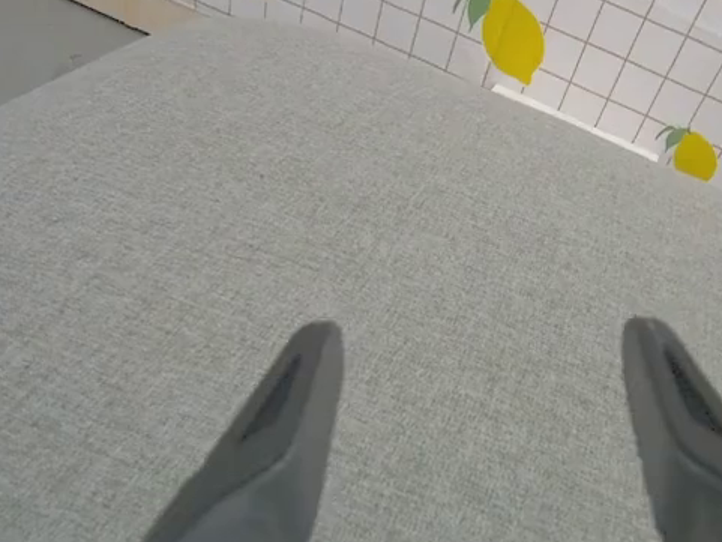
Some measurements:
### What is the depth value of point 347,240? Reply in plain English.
Point 347,240 sits about 277 millimetres away.

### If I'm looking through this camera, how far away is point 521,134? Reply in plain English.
It's 369 millimetres away.

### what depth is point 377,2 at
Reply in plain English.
Depth: 933 millimetres.

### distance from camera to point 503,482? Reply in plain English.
I'd estimate 206 millimetres.

